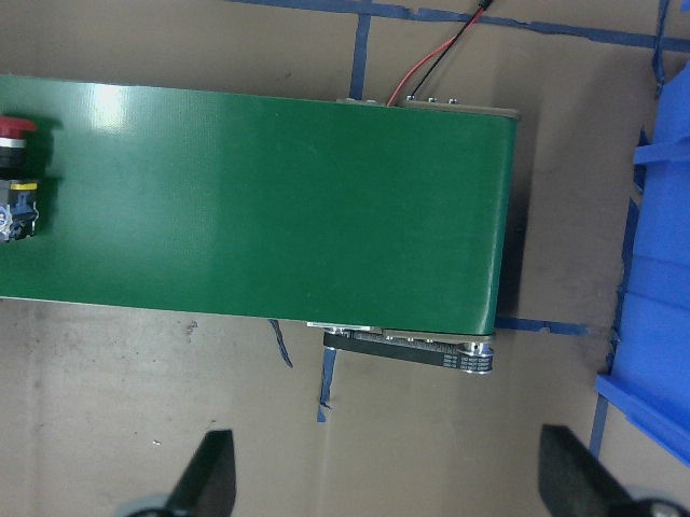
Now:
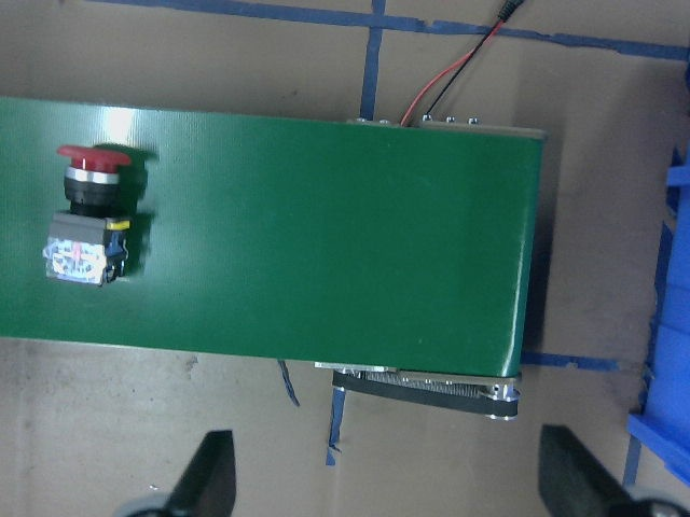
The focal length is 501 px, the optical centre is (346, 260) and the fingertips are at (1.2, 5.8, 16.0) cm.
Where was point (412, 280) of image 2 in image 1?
[394, 246]
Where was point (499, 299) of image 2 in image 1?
[475, 264]
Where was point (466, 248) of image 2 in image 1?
[445, 217]
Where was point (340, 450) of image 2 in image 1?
[330, 408]
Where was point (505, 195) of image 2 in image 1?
[481, 169]
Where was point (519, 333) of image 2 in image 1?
[493, 295]
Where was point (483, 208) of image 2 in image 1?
[461, 181]
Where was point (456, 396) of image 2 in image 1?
[437, 353]
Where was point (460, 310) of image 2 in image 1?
[440, 274]
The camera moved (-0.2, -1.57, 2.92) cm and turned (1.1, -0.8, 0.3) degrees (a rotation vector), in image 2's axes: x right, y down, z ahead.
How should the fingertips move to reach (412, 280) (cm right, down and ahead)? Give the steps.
Match in image 1: (394, 246)
Lens distortion: small
Corrected for the turn = (394, 246) rotated by (-1.1, 0.8, -0.3) degrees = (401, 255)
Shift in y = 255 − 280 = -25 px
Pixels from centre = 255 − 260 = -5 px
Depth = (focal length × move down − pixels from centre × move ahead) ÷ shift = (501 × (-1.57) − (-5) × 2.92) ÷ (-25) = (-786.57 − (-14.6)) ÷ (-25) = -771.97 ÷ (-25) = 30.9 cm
Right of the camera = (x − centre x) × depth ÷ focal length = (412 − 346) × 30.9 ÷ 501 = 4.1 cm
Down from the camera = (y − centre y) × depth ÷ focal length = (280 − 260) × 30.9 ÷ 501 = 1.2 cm
Offset = (right, down, depth) − fingertips = (4.1, 1.2, 30.9) − (1.2, 5.8, 16.0) = (2.9, -4.6, 14.9) cm
Between the fingers? no
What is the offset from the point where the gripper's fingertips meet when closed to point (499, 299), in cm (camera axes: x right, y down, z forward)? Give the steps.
Match in image 1: (475, 264)
Lens distortion: small
Corrected for the turn = (475, 264) rotated by (-1.1, 0.8, -0.3) degrees = (483, 273)
Shift in y = 273 − 299 = -26 px
Pixels from centre = 273 − 260 = 13 px
Depth = (focal length × move down − pixels from centre × move ahead) ÷ shift = (501 × (-1.57) − 13 × 2.92) ÷ (-26) = (-786.57 − 37.96) ÷ (-26) = -824.53 ÷ (-26) = 31.7 cm
Right of the camera = (x − centre x) × depth ÷ focal length = (499 − 346) × 31.7 ÷ 501 = 9.7 cm
Down from the camera = (y − centre y) × depth ÷ focal length = (299 − 260) × 31.7 ÷ 501 = 2.5 cm
Offset = (right, down, depth) − fingertips = (9.7, 2.5, 31.7) − (1.2, 5.8, 16.0) = (8.5, -3.3, 15.7) cm
Between the fingers? no
